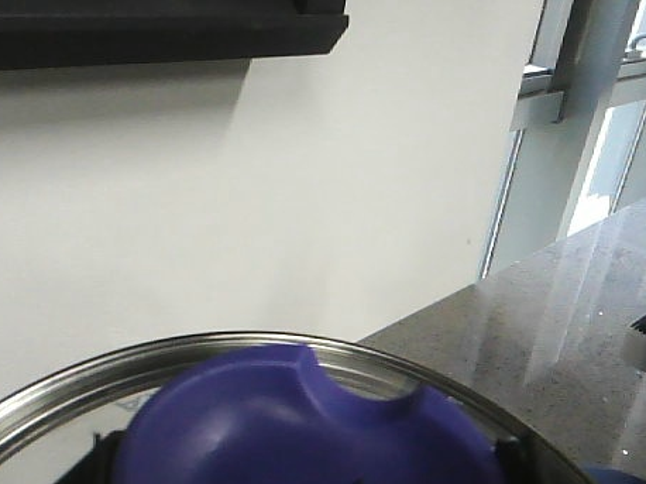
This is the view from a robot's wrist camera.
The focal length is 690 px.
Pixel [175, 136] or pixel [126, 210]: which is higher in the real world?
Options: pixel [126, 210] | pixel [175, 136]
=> pixel [175, 136]
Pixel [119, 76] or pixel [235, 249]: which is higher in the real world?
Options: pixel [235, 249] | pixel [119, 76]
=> pixel [119, 76]
